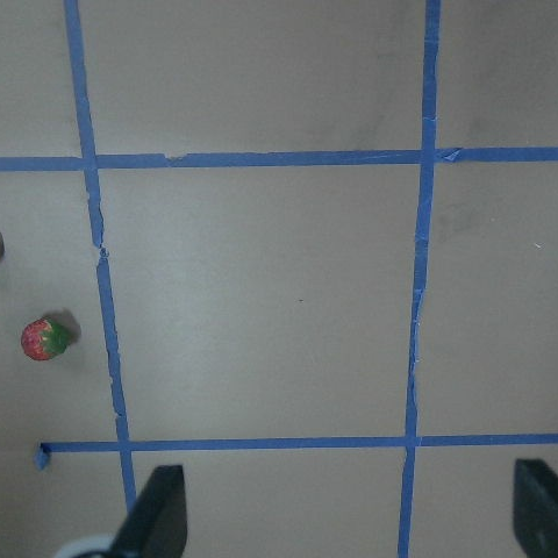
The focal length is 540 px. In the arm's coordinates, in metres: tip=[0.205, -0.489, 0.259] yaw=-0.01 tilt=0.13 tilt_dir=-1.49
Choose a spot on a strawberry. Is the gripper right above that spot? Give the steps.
Strawberry: pixel (45, 337)
Going straight down, the gripper lands at: (319, 277)
Gap right in the picture ≈ -0.205 m
Gap up in the picture ≈ -0.036 m
Picture right, in the arm's axes = (cos(yaw), sin(yaw)) = (cos(-0.01), sin(-0.01)) = (1.000, -0.010)
Picture up, in the arm's axes = (-sin(yaw), cos(yaw)) = (0.010, 1.000)
Move = gap right × picture right + gap up × picture up = -0.205 × (1.000, -0.010) + (-0.036) × (0.010, 1.000) = (-0.205, -0.034) m
New position = tip + move = (0.205, -0.489) + (-0.205, -0.034) = (0.000, -0.523) m
Distance to move = √((-0.205)² + (-0.034)²) = 0.208 m
Lined up (within 0.02 m)? 0.208 ≥ 0.02, so no
